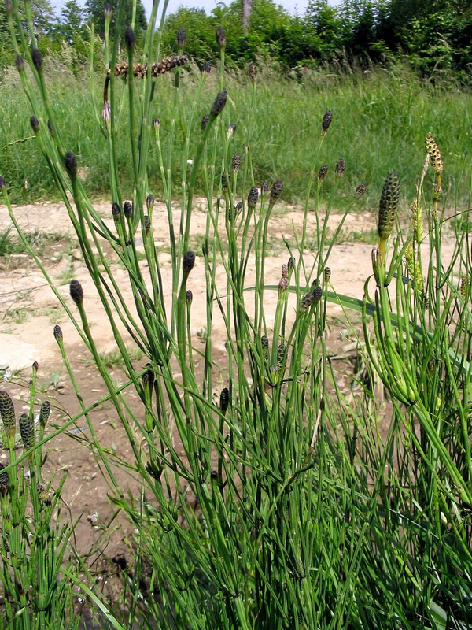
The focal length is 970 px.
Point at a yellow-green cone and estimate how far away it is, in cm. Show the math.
Pixel: (387, 210)
Opposite edges: (381, 256), (393, 172)
Apparent size = √((393 − 381)² + (256 − 172)²) = 85 px
Actual size ≈ 3.5 cm
Depth = focal length × actual size ÷ apparent size = 970 × 3.5 ÷ 85 = 39.9 cm
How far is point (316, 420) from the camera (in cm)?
49.6
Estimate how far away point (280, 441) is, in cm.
48.2
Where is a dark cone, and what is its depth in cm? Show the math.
Pixel: (27, 430)
Opposite edges: (24, 413), (29, 447)
Apparent size = √((29 − 24)² + (447 − 413)²) = 34 px
Actual size ≈ 1.7 cm
Depth = focal length × actual size ÷ apparent size = 970 × 1.7 ÷ 34 = 48.5 cm
